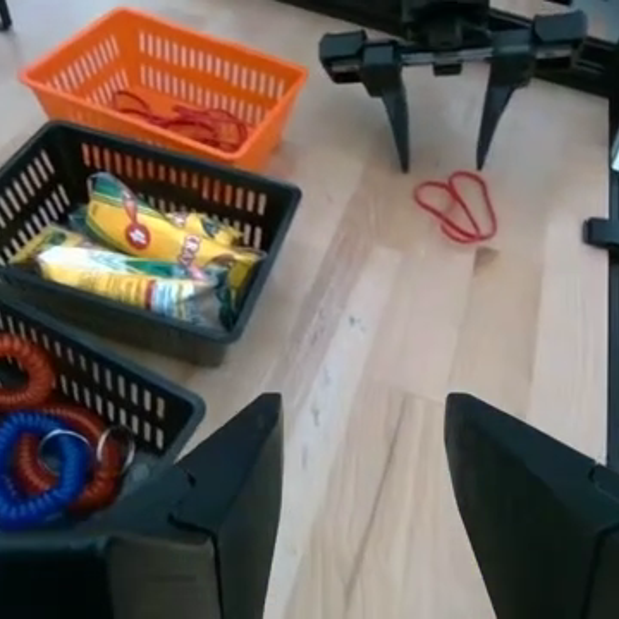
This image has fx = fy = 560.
(1) How far past the fingertips, in the pointing direction, is the black basket at (36, 189)?
[A] 11.3 centimeters [B] 5.7 centimeters [C] 22.5 centimeters [D] 44.5 centimeters
Solution: C
(2) Robot, is the orange basket at (136, 62) under 70 centimeters from your finger tips?
[A] Yes [B] No
Solution: A
(3) Find the left/right offset of the black basket at (36, 189) relative to the tips of the gripper.
[A] right: 16.7 centimeters [B] left: 16.7 centimeters
Solution: B
(4) Gripper vs the black basket at (36, 189) in the camera picture: move up or move down to point straight at it?
[A] down [B] up
Solution: B
